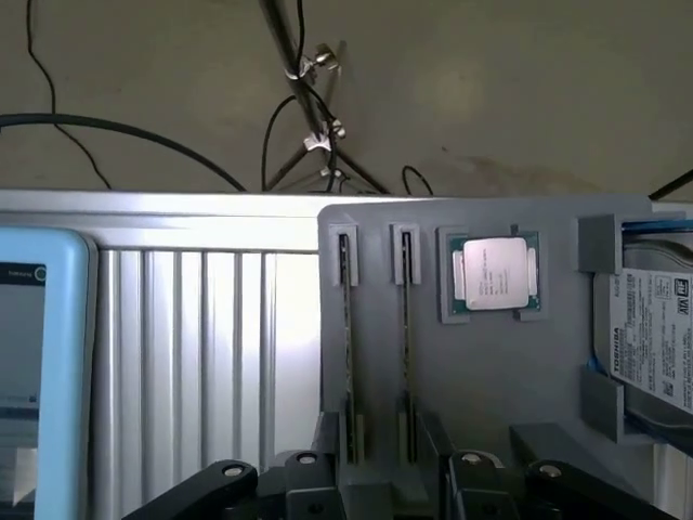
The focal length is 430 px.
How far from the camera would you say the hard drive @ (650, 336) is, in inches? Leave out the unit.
8.2
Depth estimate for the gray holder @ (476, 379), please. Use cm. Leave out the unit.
26.7
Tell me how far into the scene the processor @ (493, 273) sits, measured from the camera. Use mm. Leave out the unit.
252
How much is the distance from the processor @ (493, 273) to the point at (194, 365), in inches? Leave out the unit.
7.8
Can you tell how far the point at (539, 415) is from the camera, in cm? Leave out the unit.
26.8
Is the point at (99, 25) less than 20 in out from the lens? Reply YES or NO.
NO
